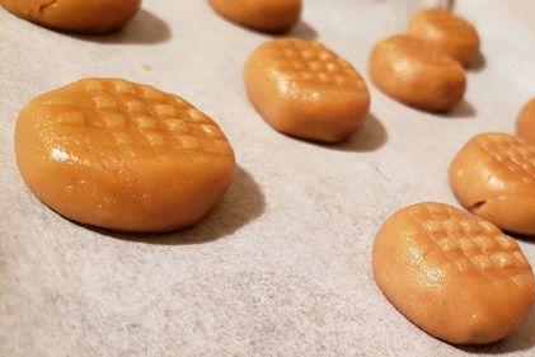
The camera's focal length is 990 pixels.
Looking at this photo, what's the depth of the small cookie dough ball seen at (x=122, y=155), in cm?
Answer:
19.1 cm
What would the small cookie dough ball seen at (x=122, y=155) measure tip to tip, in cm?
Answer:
4.3 cm
